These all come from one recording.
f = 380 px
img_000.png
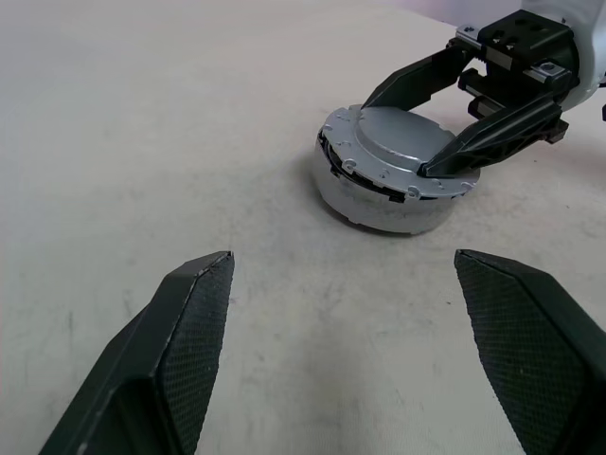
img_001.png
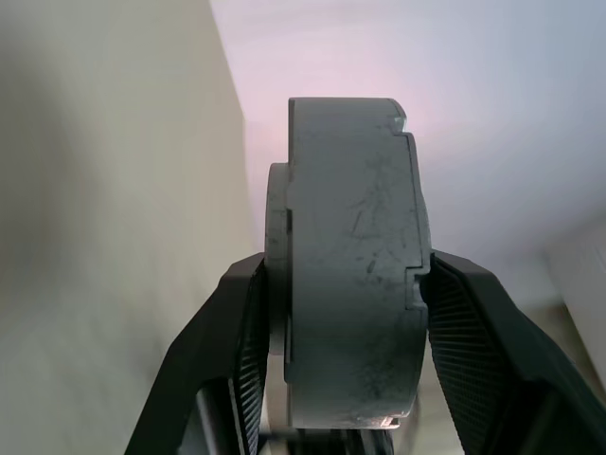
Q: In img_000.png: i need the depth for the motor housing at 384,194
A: 178 mm
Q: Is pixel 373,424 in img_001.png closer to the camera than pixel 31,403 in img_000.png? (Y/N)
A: Y
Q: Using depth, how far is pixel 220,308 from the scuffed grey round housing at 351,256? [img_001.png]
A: 30 mm
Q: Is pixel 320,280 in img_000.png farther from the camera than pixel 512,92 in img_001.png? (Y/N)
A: N
